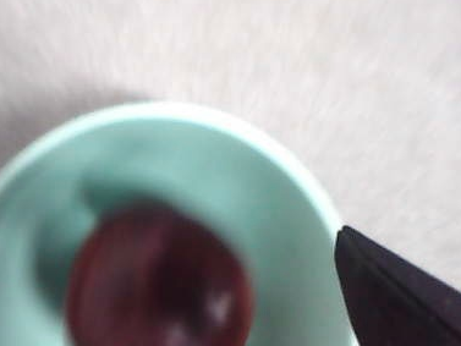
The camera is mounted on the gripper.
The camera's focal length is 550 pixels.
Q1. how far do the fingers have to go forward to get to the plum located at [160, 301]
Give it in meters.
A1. 0.02 meters

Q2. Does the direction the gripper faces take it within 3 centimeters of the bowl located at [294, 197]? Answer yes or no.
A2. no

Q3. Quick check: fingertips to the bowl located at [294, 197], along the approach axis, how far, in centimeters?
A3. 5 centimeters

